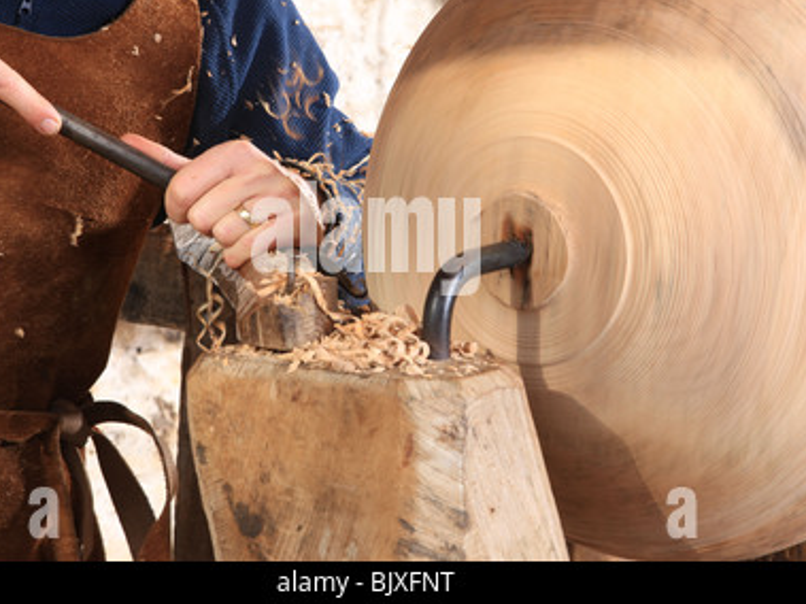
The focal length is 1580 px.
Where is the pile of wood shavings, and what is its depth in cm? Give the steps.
Position in the image: (373, 347)
Endpoints: (286, 356), (473, 343)
Size in the image = sqrt((473 - 286)^2 + (356 - 343)^2) = 187 px
True size ≈ 10.4 cm
Distance = focal length * true size / size in the image = 1580 * 10.4 / 187 = 87.9 cm
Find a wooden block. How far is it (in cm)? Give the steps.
Position in the image: (366, 464)
Endpoints: (192, 443), (549, 490)
Size in the image = sqrt((549 - 192)^2 + (490 - 443)^2) = 360 px
True size ≈ 19.1 cm
Distance = focal length * true size / size in the image = 1580 * 19.1 / 360 = 83.8 cm
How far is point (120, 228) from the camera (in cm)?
126.6
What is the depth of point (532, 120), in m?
0.91
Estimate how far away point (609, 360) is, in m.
0.89
